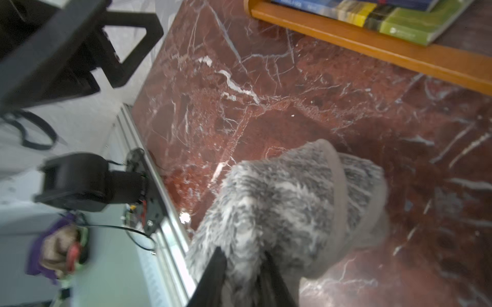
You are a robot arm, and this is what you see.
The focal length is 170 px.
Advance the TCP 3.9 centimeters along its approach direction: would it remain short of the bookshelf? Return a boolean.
true

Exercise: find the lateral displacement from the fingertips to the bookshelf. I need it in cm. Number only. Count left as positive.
-15.0

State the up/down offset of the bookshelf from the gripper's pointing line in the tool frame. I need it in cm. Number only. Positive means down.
-8.9

